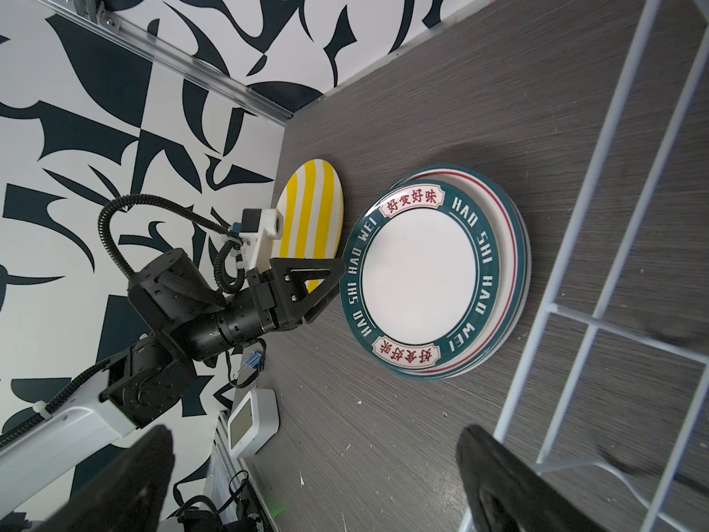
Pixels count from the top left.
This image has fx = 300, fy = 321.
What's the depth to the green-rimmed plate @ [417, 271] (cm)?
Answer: 32.0
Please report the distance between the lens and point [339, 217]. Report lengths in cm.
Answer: 47.2
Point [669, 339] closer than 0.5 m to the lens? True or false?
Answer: True
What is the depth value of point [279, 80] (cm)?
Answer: 62.8
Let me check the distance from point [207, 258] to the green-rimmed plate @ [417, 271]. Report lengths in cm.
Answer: 56.3
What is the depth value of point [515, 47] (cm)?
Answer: 31.6
